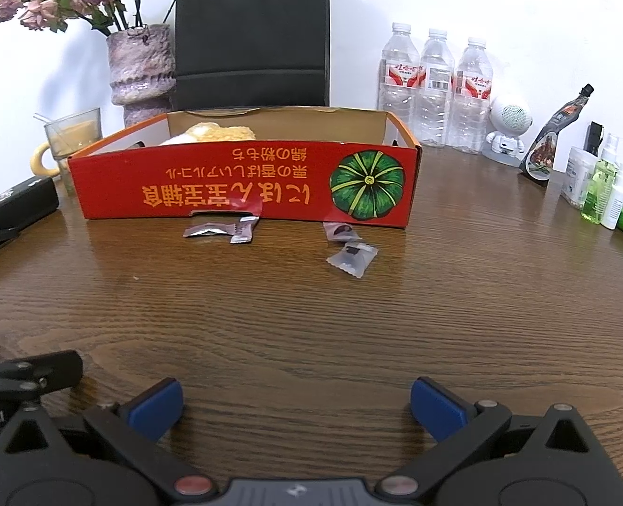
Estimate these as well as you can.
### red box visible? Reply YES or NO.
YES.

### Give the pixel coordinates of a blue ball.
Not in this picture.

